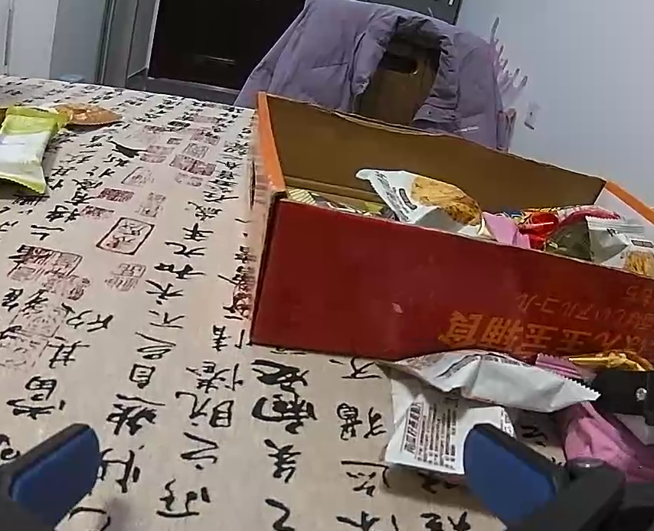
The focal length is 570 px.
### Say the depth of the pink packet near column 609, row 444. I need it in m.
0.203

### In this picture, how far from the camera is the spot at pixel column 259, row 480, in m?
0.183

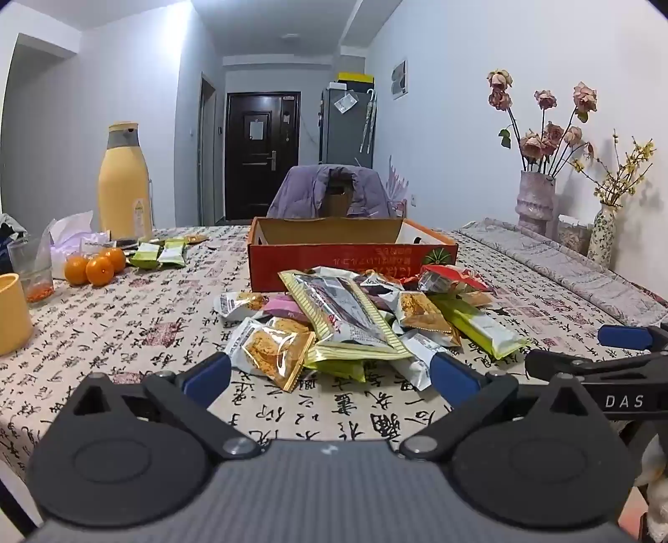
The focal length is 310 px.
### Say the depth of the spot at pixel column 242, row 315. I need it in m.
0.355

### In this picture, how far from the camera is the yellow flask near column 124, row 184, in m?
0.587

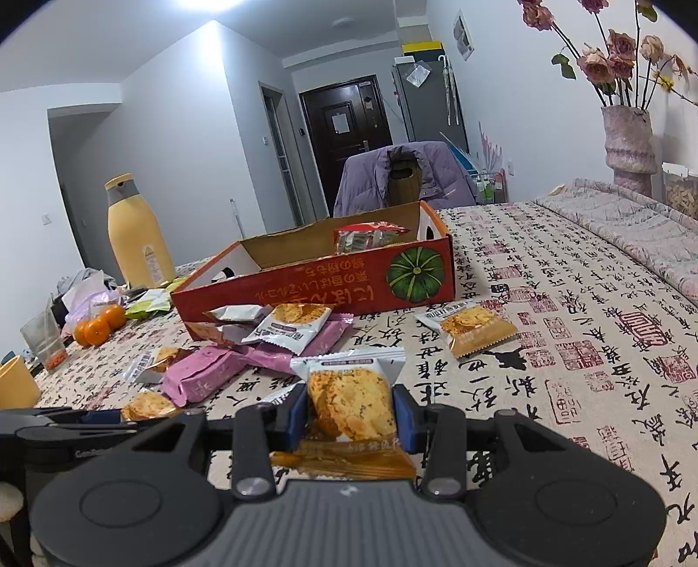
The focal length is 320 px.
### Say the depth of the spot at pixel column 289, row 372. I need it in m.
0.264

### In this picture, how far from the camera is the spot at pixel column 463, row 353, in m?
0.240

